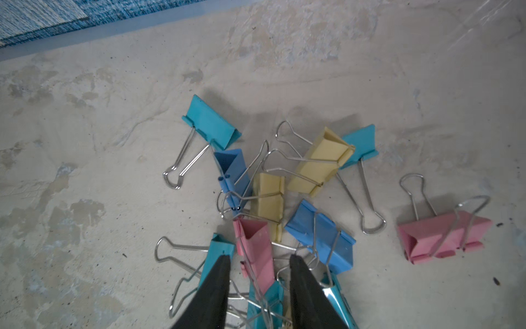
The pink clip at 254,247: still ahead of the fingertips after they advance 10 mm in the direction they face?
yes
